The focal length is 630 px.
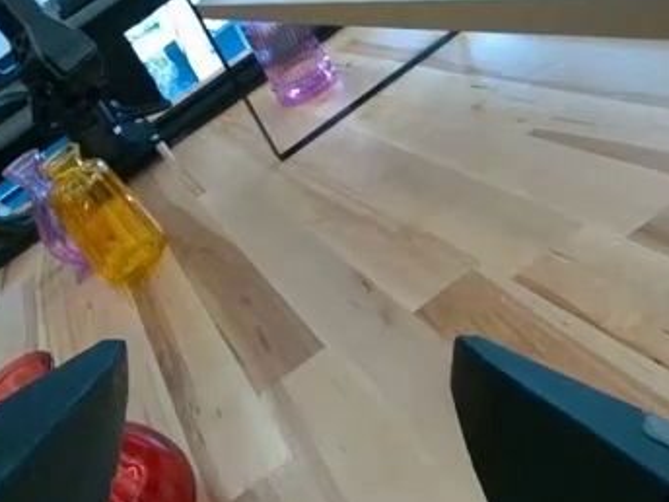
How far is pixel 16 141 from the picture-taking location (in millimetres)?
988

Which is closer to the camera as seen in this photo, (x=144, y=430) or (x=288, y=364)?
(x=144, y=430)

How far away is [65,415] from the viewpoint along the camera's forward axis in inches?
2.81

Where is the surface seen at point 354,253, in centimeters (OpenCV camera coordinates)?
(1.1, 0.2, 39.2)

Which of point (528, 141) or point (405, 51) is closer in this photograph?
point (528, 141)

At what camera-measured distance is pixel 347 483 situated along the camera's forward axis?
265 mm

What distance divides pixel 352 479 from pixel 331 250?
0.170 metres

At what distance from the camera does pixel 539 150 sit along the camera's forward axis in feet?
1.283

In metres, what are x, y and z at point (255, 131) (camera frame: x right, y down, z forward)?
(-0.080, -0.120, 0.629)

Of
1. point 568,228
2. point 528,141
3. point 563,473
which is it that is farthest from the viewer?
point 528,141

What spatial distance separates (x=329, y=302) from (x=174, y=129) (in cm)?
44.0

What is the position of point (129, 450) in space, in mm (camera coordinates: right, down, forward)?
(-89, 87, 263)

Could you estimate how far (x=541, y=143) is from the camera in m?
0.395

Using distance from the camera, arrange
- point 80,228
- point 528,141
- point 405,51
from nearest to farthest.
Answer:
1. point 528,141
2. point 80,228
3. point 405,51

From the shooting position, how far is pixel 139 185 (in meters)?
0.668

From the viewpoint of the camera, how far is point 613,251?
30.5 cm

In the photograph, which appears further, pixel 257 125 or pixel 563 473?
pixel 257 125

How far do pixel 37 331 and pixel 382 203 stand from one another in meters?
0.310

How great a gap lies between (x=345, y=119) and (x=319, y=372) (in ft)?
0.948

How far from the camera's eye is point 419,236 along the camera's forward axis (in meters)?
0.377

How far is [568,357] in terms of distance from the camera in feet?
0.887

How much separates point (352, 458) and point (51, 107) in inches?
20.40

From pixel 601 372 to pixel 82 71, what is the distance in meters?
0.568
